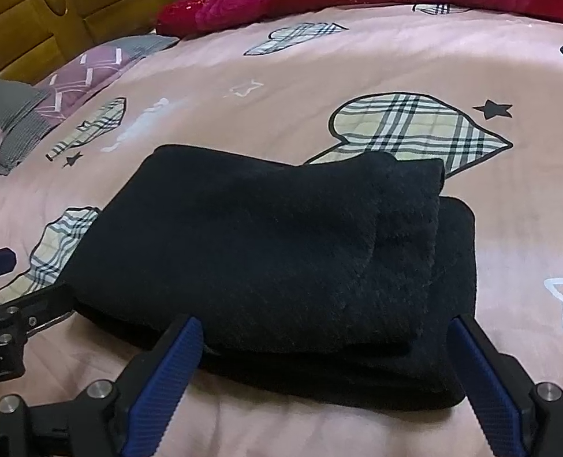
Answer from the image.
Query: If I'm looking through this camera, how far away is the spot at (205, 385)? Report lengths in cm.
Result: 18.8 cm
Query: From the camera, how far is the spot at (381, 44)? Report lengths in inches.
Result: 20.3 in
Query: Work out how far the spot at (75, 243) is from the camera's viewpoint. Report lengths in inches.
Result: 13.6 in
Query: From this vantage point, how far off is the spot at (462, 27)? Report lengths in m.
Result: 0.510 m
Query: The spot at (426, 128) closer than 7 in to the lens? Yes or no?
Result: No
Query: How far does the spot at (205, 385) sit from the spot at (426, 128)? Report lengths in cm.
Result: 30.2 cm
